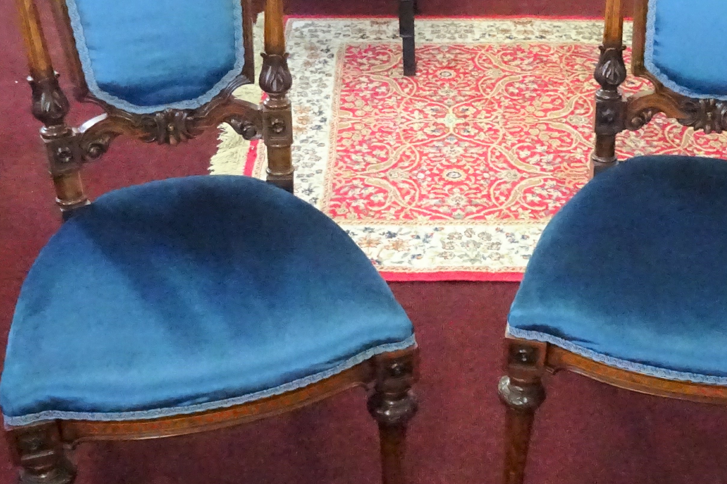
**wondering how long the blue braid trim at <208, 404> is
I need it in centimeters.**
43.6 centimeters

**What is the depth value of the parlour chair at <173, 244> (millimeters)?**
1604 millimeters

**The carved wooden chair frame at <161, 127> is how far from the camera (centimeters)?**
168.6 centimeters

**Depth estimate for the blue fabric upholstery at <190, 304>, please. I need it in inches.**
60.1 inches

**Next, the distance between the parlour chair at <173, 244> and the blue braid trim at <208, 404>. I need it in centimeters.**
21.3 centimeters

